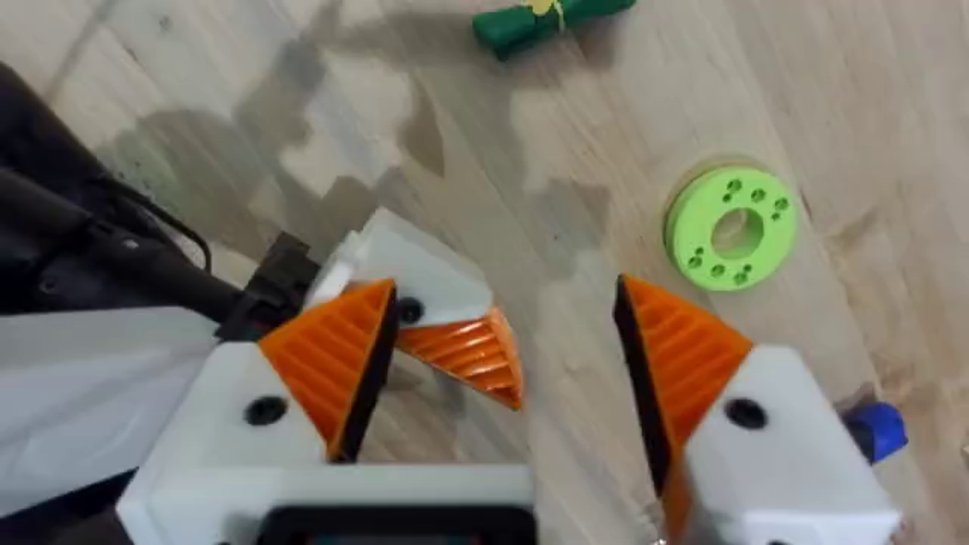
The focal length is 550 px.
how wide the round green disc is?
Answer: 9.0 centimeters.
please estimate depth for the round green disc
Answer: 39.5 centimeters.
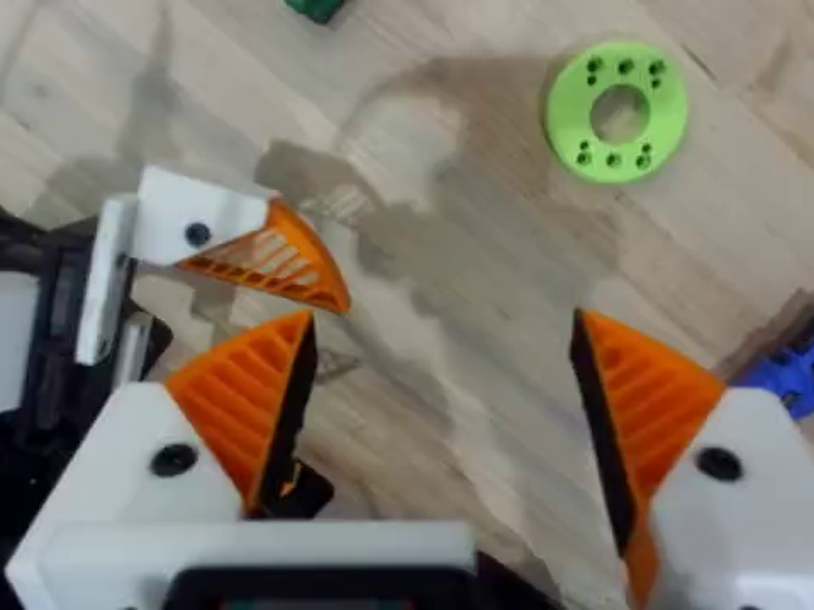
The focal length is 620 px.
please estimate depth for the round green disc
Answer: 38.6 centimeters.
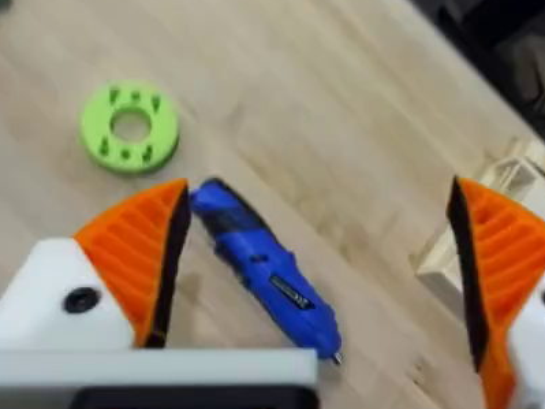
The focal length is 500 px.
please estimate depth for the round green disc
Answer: 46.8 centimeters.
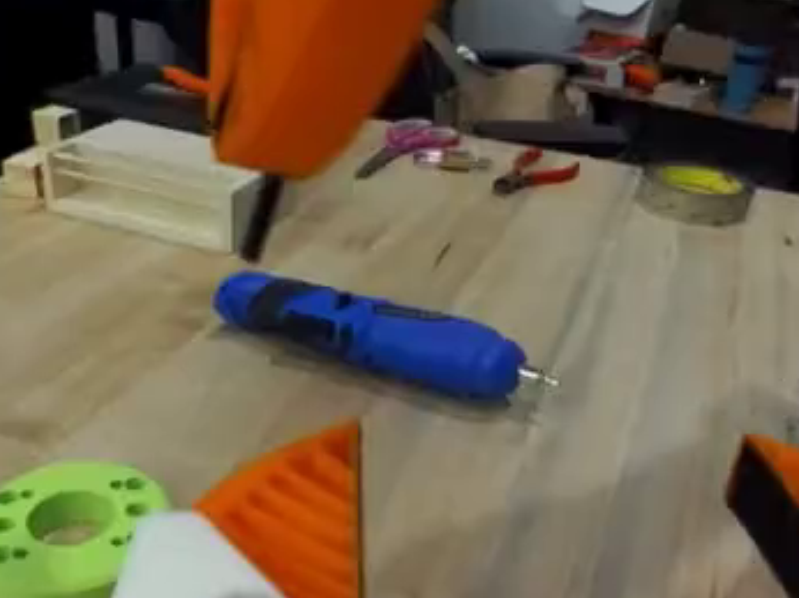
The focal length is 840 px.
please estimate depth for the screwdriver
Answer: 49.7 centimeters.
